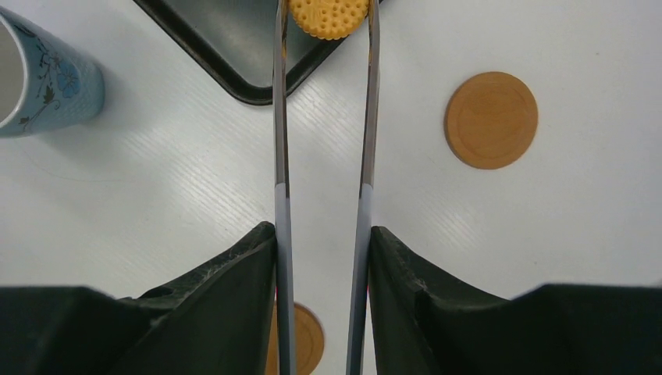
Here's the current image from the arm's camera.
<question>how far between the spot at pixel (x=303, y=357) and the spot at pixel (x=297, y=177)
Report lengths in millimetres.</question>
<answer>It comes to 181 mm.</answer>
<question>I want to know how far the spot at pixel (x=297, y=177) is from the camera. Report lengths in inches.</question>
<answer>Roughly 12.3 in.</answer>
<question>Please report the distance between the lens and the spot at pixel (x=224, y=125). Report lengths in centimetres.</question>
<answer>The depth is 30.1 cm.</answer>
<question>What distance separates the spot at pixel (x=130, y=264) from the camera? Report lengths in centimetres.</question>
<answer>Somewhere near 31.5 cm.</answer>
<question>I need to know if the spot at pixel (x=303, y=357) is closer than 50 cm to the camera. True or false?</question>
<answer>true</answer>
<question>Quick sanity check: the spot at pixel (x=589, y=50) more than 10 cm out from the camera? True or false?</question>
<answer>true</answer>
